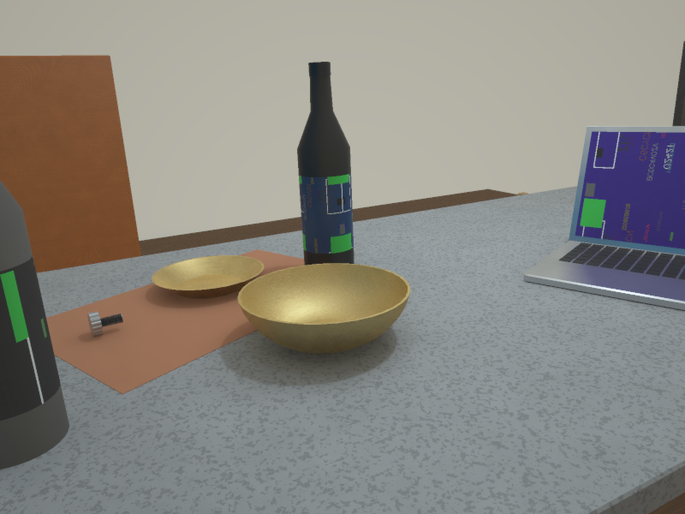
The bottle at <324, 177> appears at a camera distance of 738 mm.
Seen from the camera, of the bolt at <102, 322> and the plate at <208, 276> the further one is the plate.
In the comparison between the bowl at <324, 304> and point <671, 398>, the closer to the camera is point <671, 398>.
